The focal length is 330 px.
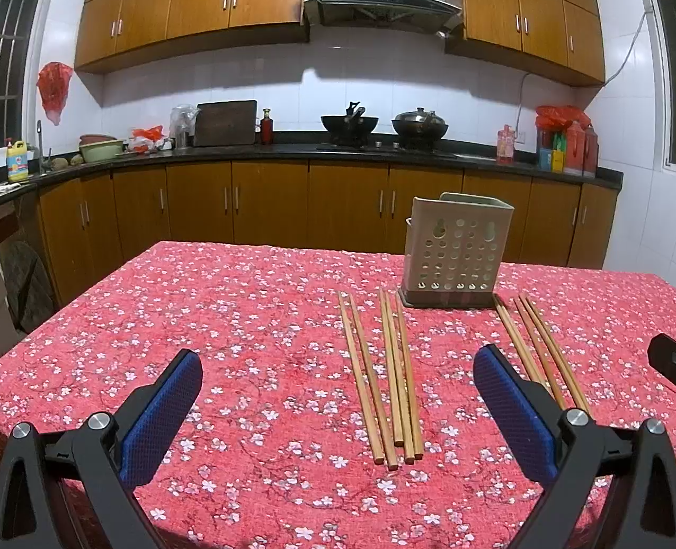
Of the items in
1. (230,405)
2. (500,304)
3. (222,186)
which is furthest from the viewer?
(222,186)

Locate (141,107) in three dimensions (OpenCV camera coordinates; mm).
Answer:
(-1415, -1173, 1809)

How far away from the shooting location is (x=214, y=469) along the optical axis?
187mm

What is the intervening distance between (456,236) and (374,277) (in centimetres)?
15.7

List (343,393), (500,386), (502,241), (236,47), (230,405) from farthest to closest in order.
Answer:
1. (236,47)
2. (502,241)
3. (343,393)
4. (230,405)
5. (500,386)

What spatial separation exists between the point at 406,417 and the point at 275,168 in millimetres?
1406

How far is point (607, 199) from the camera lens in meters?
1.483

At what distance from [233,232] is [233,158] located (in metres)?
0.372

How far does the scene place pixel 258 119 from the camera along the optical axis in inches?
73.83

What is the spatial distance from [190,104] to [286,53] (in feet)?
2.391

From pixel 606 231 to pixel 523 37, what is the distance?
1.314 m

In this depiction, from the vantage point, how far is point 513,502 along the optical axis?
161mm

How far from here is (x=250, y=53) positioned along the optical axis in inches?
67.20

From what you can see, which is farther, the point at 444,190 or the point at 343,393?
the point at 444,190

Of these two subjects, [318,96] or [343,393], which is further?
[318,96]

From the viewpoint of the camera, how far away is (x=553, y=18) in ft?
3.988

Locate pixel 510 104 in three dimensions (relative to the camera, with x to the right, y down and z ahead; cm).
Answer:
(119.4, -115.0, 179.5)

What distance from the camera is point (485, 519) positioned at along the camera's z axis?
6.04 inches

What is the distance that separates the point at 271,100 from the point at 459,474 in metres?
2.117

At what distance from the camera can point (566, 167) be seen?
65.44 inches

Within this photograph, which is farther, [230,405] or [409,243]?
[409,243]

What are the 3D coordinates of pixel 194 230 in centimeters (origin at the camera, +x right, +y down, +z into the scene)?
(-74.7, -22.4, 157.4)

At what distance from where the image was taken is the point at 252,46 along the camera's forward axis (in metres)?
1.684
